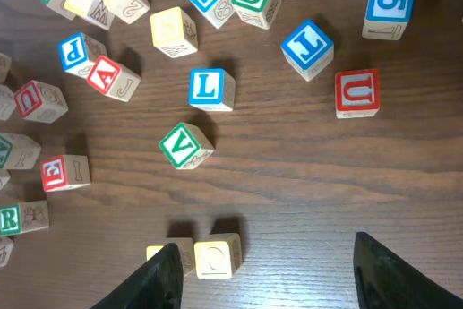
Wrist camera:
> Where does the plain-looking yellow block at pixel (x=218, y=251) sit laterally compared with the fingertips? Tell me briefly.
Maybe 3.4 centimeters to the left.
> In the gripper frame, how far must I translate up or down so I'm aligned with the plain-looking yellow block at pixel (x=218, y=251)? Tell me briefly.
The gripper should go 9.3 centimeters down.
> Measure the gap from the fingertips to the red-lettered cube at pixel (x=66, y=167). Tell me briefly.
26.0 centimeters away.
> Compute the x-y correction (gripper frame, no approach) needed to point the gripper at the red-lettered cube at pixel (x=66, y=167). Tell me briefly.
Go 18.6 centimeters to the left and 5.3 centimeters down.
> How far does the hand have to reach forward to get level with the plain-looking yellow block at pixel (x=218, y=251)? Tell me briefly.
Looks like 10.8 centimeters.
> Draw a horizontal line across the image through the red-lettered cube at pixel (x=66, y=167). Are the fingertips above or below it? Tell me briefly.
The fingertips appear below the red-lettered cube at pixel (x=66, y=167) in the image.
